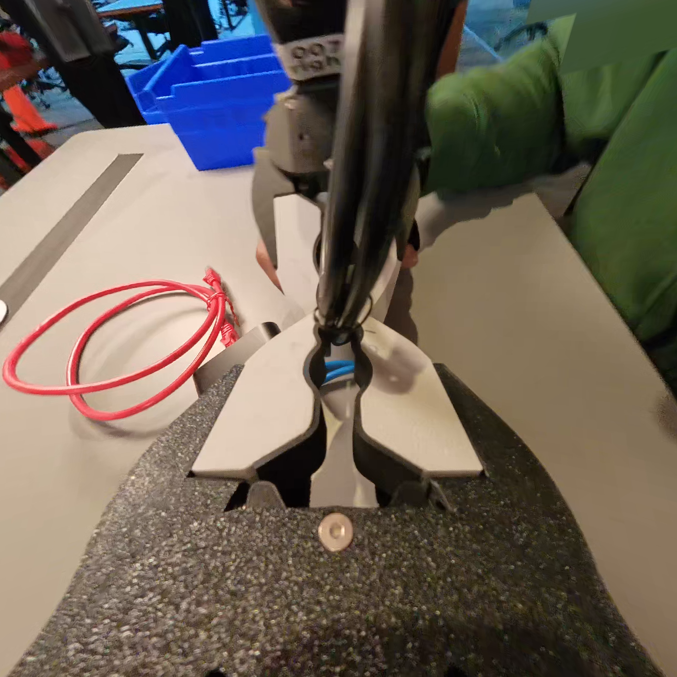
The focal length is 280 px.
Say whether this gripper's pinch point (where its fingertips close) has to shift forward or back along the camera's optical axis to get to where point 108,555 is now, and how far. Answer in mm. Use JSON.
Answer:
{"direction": "back", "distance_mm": 94}

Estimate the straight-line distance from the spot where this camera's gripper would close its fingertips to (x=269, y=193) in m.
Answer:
0.083

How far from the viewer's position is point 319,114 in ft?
0.507

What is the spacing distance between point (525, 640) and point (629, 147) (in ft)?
1.081

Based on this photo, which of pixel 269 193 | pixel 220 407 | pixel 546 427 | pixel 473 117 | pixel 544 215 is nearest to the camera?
pixel 220 407

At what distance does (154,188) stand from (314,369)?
1.544 feet

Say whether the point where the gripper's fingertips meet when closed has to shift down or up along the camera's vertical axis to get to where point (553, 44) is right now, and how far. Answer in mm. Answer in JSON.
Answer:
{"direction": "up", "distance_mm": 282}

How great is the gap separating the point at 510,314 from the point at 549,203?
0.589 ft

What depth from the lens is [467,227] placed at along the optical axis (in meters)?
0.312

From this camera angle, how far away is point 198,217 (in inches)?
14.31

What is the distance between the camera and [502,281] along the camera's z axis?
26.4 cm

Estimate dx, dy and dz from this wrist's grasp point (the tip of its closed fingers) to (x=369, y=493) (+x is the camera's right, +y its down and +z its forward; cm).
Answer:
(2.0, 10.7, 3.5)

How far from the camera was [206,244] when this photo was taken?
33.3cm

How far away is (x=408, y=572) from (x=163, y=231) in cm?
42.0

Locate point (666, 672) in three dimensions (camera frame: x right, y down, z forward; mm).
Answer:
(150, 152, 129)

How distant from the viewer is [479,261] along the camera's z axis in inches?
11.10

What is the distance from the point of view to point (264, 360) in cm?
9.6

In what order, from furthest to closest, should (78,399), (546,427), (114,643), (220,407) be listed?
(78,399) > (546,427) > (220,407) > (114,643)

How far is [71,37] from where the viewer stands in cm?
126.7

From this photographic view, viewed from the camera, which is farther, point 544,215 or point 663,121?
point 544,215

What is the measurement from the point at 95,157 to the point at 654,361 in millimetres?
793

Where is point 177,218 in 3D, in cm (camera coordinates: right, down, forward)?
(-20.8, -15.5, 36.7)

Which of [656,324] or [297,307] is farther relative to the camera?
[656,324]

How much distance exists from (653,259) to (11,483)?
481 millimetres

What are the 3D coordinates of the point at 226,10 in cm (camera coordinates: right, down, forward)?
(-155.3, -453.4, 392.9)

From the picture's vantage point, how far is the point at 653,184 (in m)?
0.205

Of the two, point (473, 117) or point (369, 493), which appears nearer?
point (369, 493)
